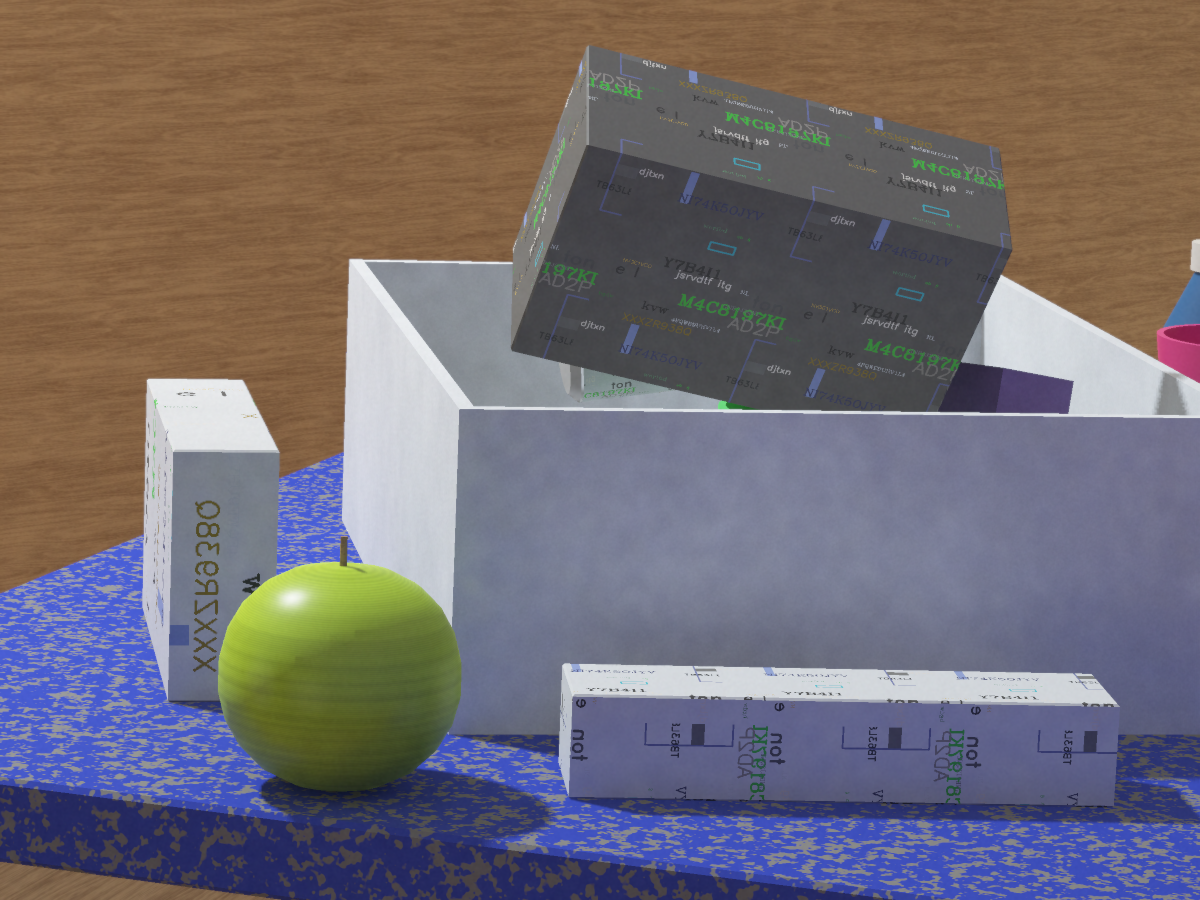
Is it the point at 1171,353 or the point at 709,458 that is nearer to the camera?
the point at 709,458

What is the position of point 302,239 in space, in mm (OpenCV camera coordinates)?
(-409, -290, 5691)

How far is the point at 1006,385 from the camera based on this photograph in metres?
1.665

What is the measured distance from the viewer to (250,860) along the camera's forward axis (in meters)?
1.391

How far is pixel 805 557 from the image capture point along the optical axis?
4.958 feet

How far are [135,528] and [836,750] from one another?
4198mm

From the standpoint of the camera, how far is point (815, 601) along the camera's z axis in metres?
1.515

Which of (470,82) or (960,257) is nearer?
(960,257)

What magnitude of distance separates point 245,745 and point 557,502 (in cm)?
16.0

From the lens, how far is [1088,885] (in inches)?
52.69

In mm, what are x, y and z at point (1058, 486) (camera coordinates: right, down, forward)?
(169, 13, 1522)

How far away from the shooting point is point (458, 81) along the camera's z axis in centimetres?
585.0

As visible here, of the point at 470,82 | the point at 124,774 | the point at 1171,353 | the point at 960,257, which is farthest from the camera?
the point at 470,82

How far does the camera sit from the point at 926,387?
1632 mm

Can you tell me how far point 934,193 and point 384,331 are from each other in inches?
10.10

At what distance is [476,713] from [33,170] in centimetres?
393.7

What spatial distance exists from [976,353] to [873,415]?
0.420 metres

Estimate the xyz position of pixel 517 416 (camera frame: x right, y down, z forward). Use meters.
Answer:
(-0.030, -0.012, 1.485)

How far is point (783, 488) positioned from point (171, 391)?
27.7 cm

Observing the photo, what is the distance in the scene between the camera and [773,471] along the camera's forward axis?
150.4cm

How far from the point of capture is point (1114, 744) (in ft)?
4.698

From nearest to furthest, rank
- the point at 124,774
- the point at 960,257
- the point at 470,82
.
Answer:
the point at 124,774 → the point at 960,257 → the point at 470,82
